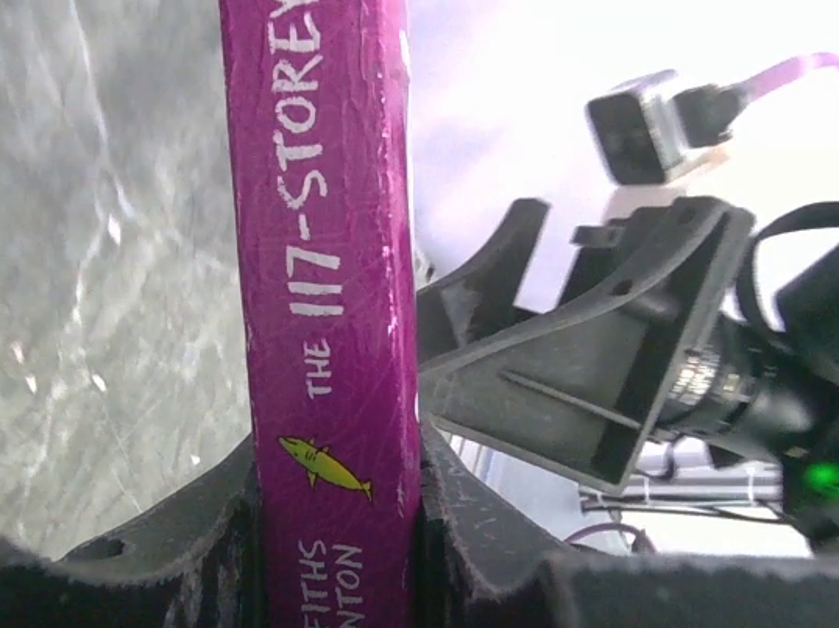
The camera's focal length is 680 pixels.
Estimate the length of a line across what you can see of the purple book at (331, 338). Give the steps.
Physical span ≈ 2.2 cm
Edges: (249, 342), (414, 334)
Span in pixels = √((414 - 249)² + (342 - 334)²) = 165 px
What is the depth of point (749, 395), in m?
0.28
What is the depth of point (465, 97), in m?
0.49
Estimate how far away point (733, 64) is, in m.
0.42
